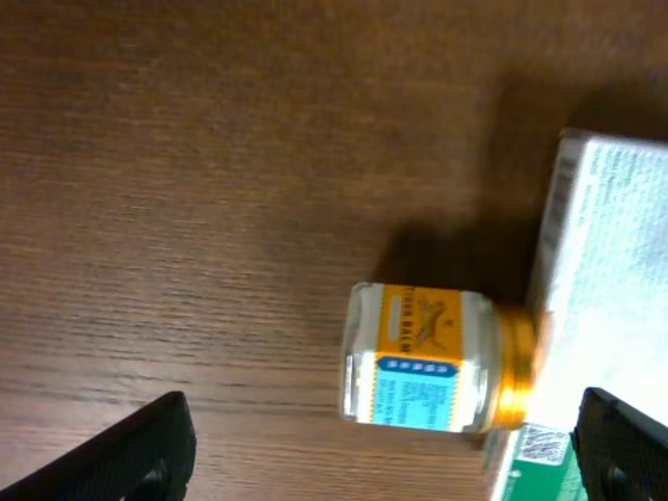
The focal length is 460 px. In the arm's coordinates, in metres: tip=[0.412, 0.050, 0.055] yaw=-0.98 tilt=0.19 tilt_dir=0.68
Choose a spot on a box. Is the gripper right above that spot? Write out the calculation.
Box: pixel (654, 212)
Going straight down, the gripper lands at: (387, 346)
Error right in the picture ≈ 0.073 m
Error up in the picture ≈ 0.037 m
Picture right, in the arm's axes = (cos(yaw), sin(yaw)) = (cos(-0.98), sin(-0.98)) = (0.557, -0.830)
Picture up, in the arm's axes = (-sin(yaw), cos(yaw)) = (0.830, 0.557)
Move = error right × picture right + error up × picture up = 0.073 × (0.557, -0.830) + 0.037 × (0.830, 0.557) = (0.071, -0.040) m
Goal = tip + move = (0.412, 0.050) + (0.071, -0.040) = (0.483, 0.010) m
Length of the move = √(0.071² + (-0.040)²) = 0.081 m
Lined up (within 0.02 m)? 0.081 ≥ 0.02, so no
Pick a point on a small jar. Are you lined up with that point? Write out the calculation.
Small jar: pixel (438, 345)
Going straight down, the gripper lands at: (387, 346)
Error right in the picture ≈ 0.014 m
Error up in the picture ≈ -0.001 m
Picture right, in the arm's axes = (cos(yaw), sin(yaw)) = (cos(-0.98), sin(-0.98)) = (0.557, -0.830)
Picture up, in the arm's axes = (-sin(yaw), cos(yaw)) = (0.830, 0.557)
Move = error right × picture right + error up × picture up = 0.014 × (0.557, -0.830) + (-0.001) × (0.830, 0.557) = (0.007, -0.012) m
Goal = tip + move = (0.412, 0.050) + (0.007, -0.012) = (0.419, 0.038) m
Length of the move = √(0.007² + (-0.012)²) = 0.014 m
Lined up (within 0.02 m)? 0.014 < 0.02, so yes
